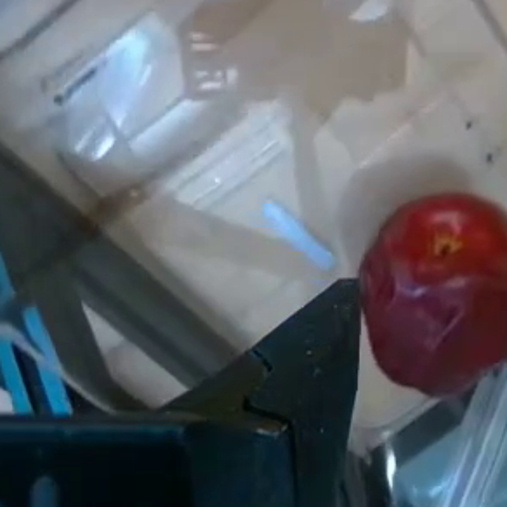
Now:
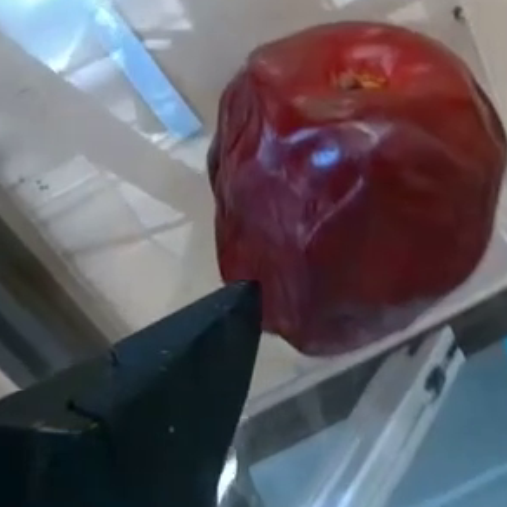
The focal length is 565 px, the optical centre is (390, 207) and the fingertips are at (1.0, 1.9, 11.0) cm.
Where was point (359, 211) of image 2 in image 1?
[459, 328]
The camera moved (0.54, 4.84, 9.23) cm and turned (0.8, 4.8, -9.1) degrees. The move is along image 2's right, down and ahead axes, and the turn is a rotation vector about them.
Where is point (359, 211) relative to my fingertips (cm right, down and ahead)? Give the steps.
Match in image 1: (459, 328)
Lens distortion: small
Corrected for the turn = (459, 328) rotated by (-0.8, -4.8, 9.1) degrees = (391, 341)
Parallax in y = 341 - 211 = 130 px
Pixels from centre = 341 - 207 = 134 px
Depth = (focal length * move down - pixels from centre * move ahead) / parallax = (565 * 4.84 - 134 * 9.23) / 130 = (2734.6 - 1236.82) / 130 = 1497.78 / 130 = 11.5 cm
Right of the camera = (x - centre x) * depth / focal length = (359 - 390) * 11.5 / 565 = -0.6 cm
Down from the camera = (y - centre y) * depth / focal length = (211 - 207) * 11.5 / 565 = 0.1 cm
From the fingertips = (right, down, depth) - fingertips = (-0.6, 0.1, 11.5) - (1.0, 1.9, 11.0) = (-1.6, -1.8, 0.5) cm
Between the fingers? maybe
